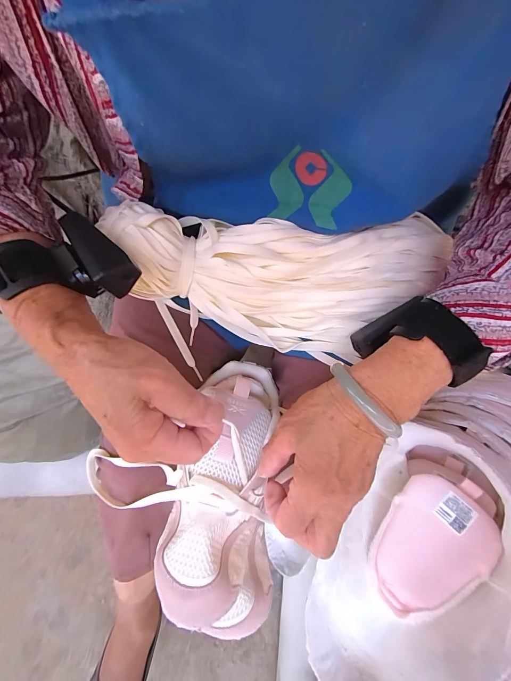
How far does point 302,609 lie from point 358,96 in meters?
0.714

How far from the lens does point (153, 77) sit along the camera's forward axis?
0.534 feet

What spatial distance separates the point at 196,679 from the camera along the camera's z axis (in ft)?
1.774

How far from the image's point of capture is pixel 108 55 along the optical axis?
15.0 cm

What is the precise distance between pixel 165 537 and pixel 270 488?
11.5cm

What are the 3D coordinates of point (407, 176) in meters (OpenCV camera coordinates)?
(0.102, -0.111, 0.206)

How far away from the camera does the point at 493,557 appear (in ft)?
0.785

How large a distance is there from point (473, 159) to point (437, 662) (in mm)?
341

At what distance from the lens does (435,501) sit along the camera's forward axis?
0.267 meters

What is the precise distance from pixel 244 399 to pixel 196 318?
0.098 metres

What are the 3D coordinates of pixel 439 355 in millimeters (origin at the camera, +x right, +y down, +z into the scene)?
(114, 9, 190)

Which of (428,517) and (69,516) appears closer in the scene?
(428,517)

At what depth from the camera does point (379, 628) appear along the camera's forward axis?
0.247 meters

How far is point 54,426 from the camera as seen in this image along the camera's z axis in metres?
0.510

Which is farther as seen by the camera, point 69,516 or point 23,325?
point 69,516

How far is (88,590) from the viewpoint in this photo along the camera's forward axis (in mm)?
583

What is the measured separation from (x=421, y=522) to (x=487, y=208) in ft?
0.881

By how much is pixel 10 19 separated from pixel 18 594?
33.29 inches

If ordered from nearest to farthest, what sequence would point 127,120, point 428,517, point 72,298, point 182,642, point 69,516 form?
point 127,120
point 72,298
point 428,517
point 182,642
point 69,516

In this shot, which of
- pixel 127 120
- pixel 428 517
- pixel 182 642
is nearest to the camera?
pixel 127 120

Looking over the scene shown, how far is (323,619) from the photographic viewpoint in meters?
0.243

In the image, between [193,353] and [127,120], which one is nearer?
[127,120]

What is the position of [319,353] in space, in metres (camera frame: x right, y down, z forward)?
(0.063, 0.013, 0.301)
